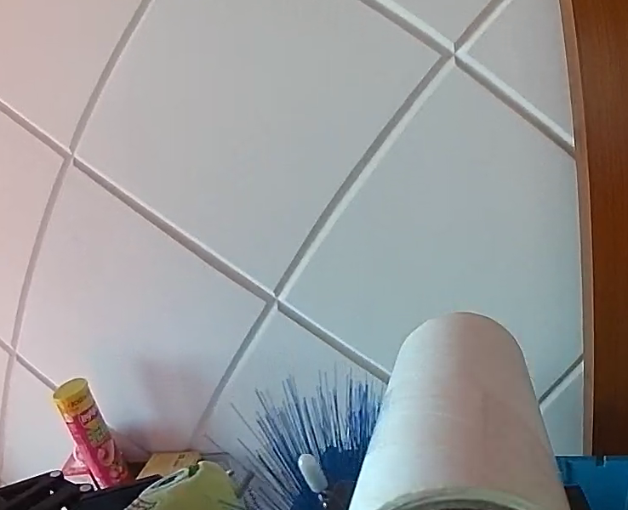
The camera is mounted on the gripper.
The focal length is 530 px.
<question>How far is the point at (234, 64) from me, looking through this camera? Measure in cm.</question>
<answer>approximately 70 cm</answer>
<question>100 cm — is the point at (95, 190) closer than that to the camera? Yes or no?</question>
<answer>yes</answer>
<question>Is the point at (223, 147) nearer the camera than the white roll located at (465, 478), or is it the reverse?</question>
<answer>the white roll located at (465, 478)</answer>
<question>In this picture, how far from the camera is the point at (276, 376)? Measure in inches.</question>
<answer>approximately 32 in</answer>
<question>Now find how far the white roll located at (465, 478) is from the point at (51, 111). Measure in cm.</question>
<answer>approximately 90 cm</answer>
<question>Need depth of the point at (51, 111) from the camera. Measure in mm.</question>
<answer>approximately 781 mm</answer>
